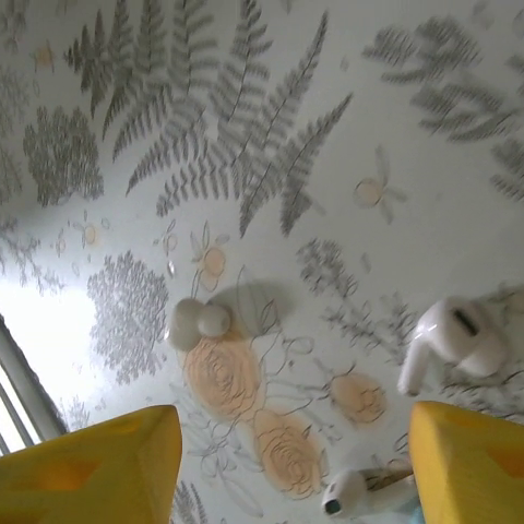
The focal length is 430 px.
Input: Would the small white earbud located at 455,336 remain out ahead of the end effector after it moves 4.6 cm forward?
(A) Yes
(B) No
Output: (B) No
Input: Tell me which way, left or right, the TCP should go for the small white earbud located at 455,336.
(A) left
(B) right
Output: (B) right
